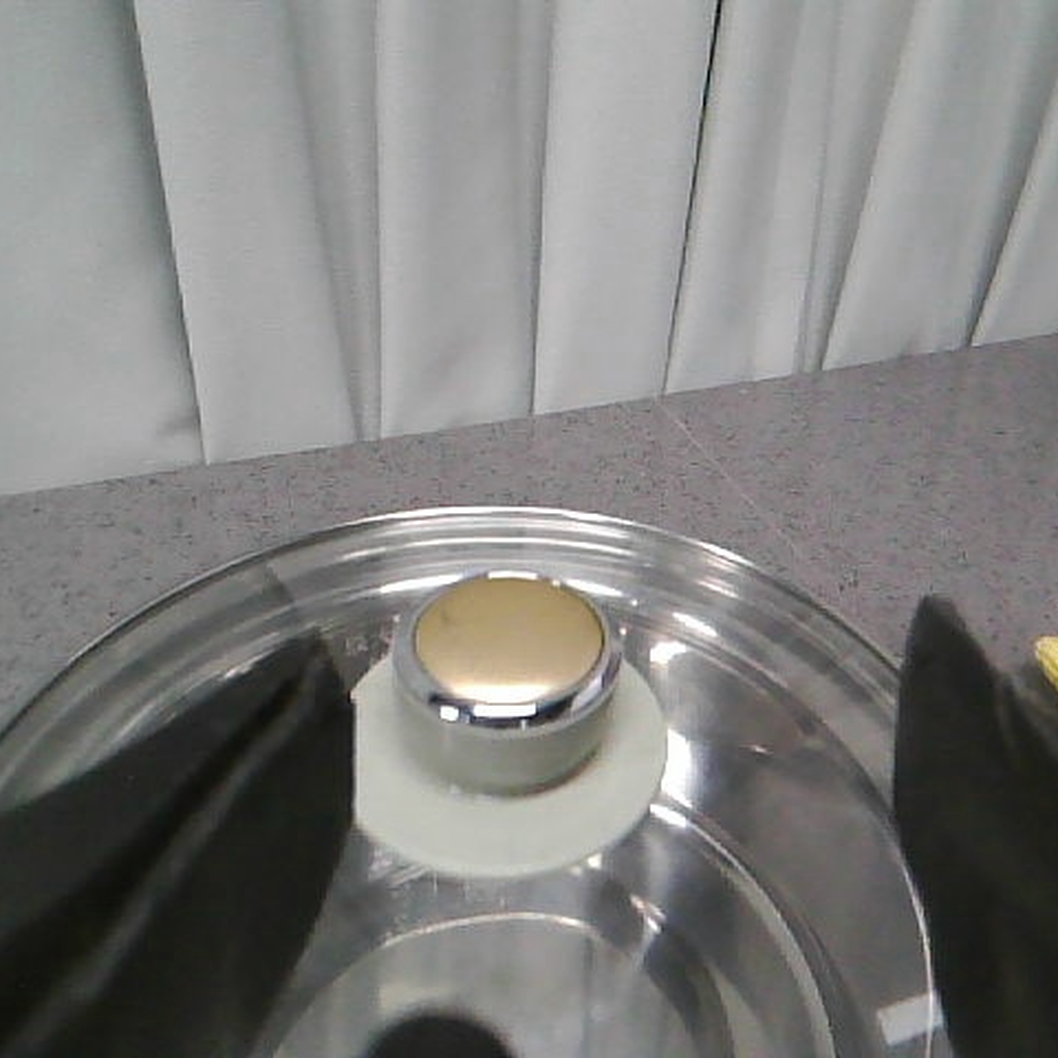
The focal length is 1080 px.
Prompt: Which is nearer the right edge of the frame, the round knob or the lid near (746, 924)?
A: the round knob
B: the lid
Response: B

Prompt: If you're looking at the round knob in the image and want to look at the lid next, which way do you shift your gaze, right or left?
A: left
B: right
Response: B

